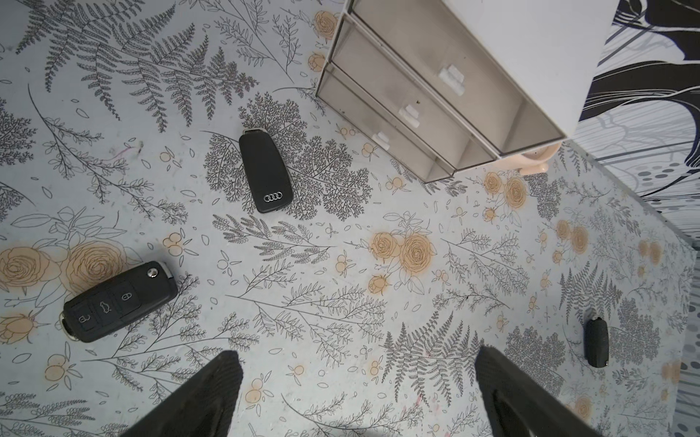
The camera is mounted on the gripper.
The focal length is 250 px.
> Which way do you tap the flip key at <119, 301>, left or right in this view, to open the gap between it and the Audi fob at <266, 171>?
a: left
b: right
a
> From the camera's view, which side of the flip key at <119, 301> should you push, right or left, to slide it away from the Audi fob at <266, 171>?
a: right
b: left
a
